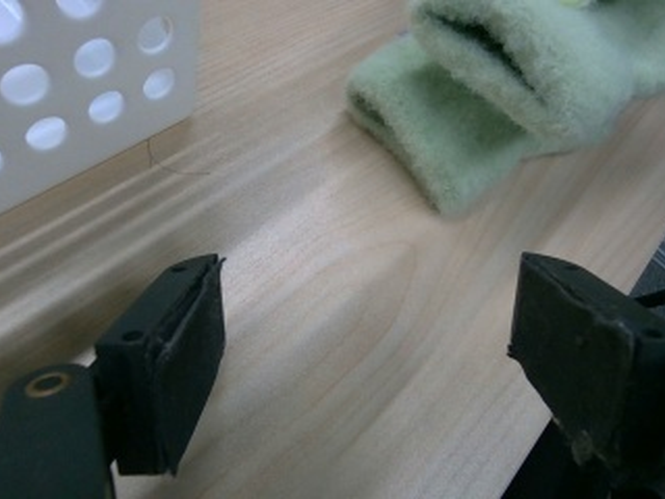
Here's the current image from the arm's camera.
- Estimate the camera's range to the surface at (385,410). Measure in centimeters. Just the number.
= 11.7
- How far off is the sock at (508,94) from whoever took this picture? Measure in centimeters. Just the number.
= 12.0
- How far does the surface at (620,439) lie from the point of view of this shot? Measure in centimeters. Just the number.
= 6.5
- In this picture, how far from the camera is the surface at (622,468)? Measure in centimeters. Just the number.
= 6.6
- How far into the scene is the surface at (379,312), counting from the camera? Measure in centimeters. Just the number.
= 12.9
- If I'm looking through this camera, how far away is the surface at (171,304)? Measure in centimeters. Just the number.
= 7.4
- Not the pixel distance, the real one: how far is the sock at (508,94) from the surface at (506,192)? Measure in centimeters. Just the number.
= 4.9
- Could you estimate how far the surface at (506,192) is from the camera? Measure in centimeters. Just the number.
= 16.2
